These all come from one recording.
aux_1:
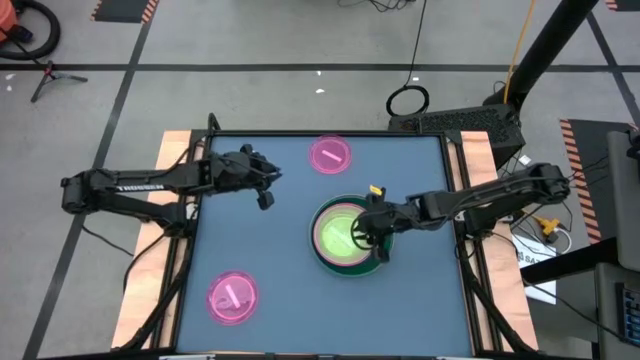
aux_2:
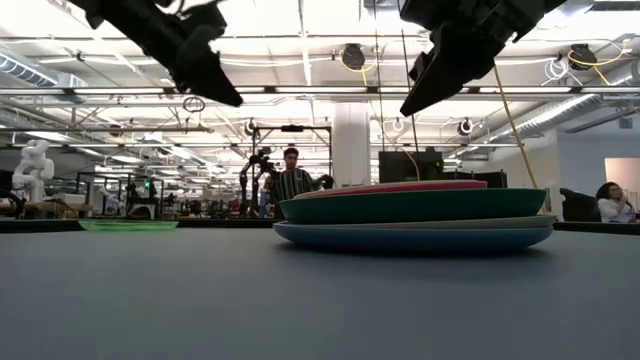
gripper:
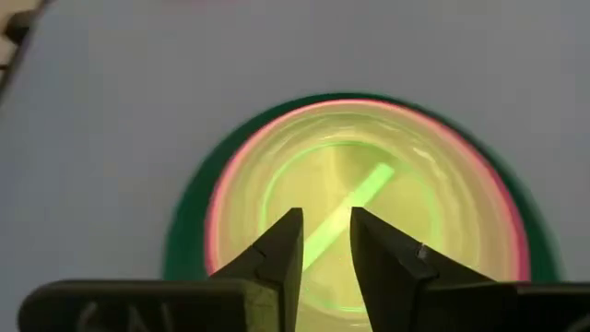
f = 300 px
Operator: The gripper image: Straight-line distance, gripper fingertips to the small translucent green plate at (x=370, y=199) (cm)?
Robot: About 11.3 cm.
